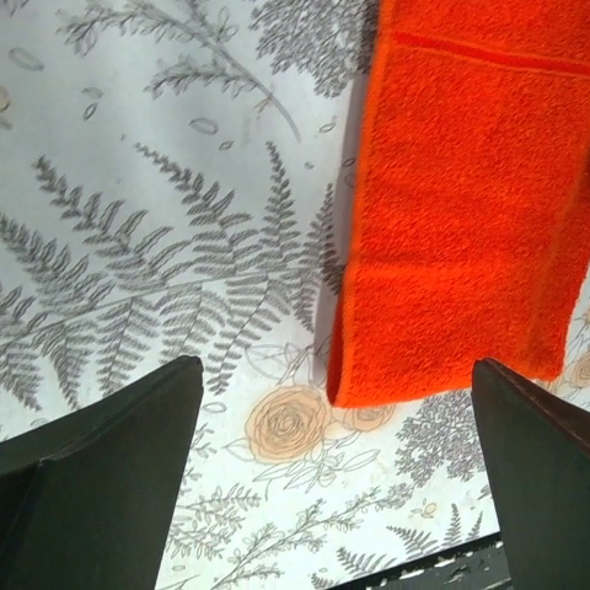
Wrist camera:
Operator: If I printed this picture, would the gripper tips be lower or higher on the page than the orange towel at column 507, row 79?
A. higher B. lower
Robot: B
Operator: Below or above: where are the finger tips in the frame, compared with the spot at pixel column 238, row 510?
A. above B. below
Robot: A
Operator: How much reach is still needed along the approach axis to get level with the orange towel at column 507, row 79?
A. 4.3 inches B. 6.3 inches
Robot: A
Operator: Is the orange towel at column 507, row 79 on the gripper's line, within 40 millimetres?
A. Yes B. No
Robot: B
